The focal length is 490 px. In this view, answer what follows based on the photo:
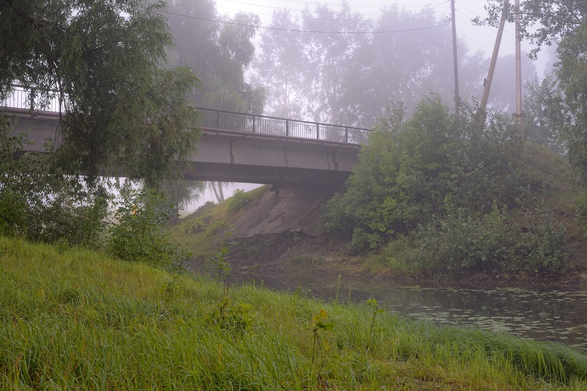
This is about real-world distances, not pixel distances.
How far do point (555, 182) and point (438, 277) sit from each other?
777 cm

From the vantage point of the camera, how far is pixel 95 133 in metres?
11.7

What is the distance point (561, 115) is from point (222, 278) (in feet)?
44.9

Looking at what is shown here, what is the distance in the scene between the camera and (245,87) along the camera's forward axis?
35750 millimetres

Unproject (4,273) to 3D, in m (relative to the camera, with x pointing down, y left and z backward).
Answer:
(1.11, 4.14, -6.97)

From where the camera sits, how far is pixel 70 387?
325 centimetres

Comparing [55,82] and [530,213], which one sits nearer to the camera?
[55,82]

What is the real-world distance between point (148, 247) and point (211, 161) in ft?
39.3

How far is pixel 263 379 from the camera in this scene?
11.3 feet

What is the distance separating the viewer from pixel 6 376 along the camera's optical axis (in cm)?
325

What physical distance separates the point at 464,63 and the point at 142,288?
6038 cm

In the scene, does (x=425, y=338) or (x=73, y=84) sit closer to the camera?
(x=425, y=338)

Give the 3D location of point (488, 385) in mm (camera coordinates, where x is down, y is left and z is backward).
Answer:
(1672, -1715, -4281)

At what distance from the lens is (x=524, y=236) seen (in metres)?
17.3

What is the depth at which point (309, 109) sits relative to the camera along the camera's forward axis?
57.9m

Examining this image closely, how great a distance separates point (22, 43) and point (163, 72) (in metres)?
3.33

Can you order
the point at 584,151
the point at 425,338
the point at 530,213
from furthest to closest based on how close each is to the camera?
the point at 530,213, the point at 584,151, the point at 425,338

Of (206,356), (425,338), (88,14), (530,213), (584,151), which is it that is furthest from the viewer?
(530,213)

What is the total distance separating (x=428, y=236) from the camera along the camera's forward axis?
19938mm

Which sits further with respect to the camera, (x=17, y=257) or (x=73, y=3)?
(x=73, y=3)

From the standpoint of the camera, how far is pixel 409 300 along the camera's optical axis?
504 inches

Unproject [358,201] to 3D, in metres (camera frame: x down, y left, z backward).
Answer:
(0.29, -3.24, -24.08)

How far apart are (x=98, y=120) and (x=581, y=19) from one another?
17958 millimetres
